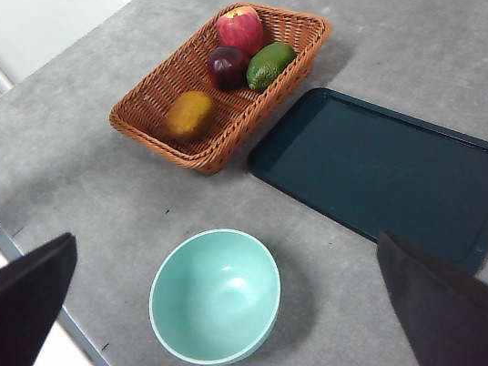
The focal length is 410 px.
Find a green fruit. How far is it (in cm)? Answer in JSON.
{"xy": [269, 64], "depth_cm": 54.4}
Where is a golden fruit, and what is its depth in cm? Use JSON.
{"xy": [188, 113], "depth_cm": 53.1}
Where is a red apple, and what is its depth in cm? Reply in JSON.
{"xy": [239, 27], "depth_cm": 59.3}
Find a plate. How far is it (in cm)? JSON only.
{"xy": [384, 169], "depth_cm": 45.6}
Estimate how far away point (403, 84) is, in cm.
53.6
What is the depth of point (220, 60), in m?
0.565
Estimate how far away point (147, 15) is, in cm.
84.4
